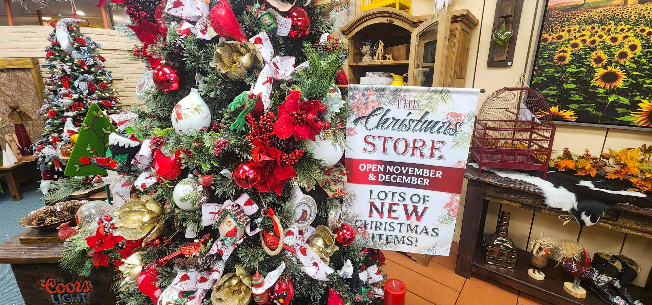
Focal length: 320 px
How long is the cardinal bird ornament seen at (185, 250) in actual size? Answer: 7.0 inches
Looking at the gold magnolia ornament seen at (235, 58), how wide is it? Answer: 6.0 inches
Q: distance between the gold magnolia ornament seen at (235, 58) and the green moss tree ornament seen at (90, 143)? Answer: 25.5 inches
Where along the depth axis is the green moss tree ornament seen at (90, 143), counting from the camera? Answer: 44.3 inches
